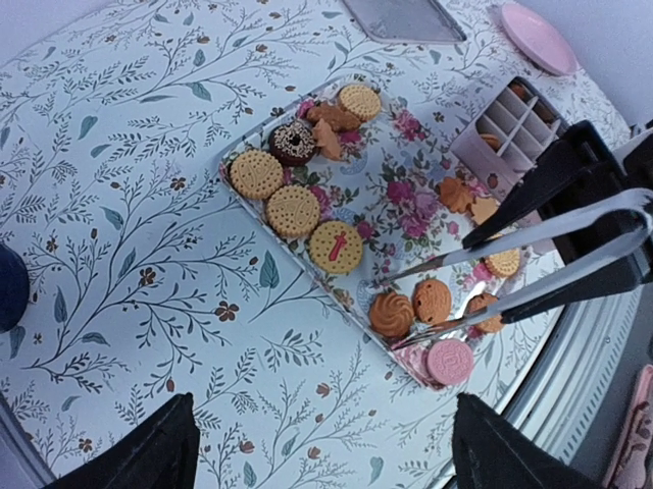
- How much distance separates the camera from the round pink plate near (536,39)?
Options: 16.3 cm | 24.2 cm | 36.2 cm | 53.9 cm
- 53.9 cm
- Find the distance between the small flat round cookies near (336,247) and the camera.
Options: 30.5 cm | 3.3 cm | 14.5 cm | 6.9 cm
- 30.5 cm
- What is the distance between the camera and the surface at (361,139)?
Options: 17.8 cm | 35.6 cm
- 35.6 cm
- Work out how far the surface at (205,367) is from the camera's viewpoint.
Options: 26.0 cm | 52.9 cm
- 26.0 cm
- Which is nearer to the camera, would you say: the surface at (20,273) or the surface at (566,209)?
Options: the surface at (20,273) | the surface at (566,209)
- the surface at (566,209)
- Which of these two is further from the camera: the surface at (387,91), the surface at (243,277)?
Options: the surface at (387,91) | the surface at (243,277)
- the surface at (387,91)
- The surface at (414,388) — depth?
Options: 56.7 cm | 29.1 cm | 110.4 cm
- 29.1 cm
